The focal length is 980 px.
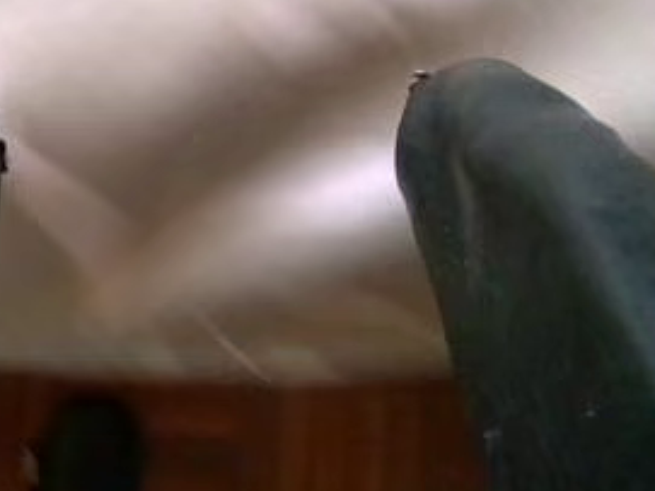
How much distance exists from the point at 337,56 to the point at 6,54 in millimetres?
39

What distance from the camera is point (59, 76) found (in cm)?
11.0

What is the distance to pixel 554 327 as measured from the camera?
0.224 feet

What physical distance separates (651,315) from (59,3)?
2.99 inches

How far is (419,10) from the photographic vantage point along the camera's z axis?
4.62 inches

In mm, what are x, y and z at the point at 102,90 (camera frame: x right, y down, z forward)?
(-27, -18, 112)

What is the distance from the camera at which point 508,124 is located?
0.267 feet

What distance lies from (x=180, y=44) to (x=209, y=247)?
29 mm

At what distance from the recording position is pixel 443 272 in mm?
90

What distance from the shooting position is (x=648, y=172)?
0.075m

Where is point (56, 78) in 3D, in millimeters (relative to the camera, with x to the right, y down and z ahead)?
(-32, -20, 110)

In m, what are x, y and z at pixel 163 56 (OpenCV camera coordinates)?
(-0.020, -0.022, 0.112)

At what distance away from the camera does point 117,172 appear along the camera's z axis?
0.384 ft

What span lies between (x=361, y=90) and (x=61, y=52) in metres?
0.036

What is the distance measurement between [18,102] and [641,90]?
78 mm

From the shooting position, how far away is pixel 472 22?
12.0 centimetres

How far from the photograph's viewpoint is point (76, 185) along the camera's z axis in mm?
117
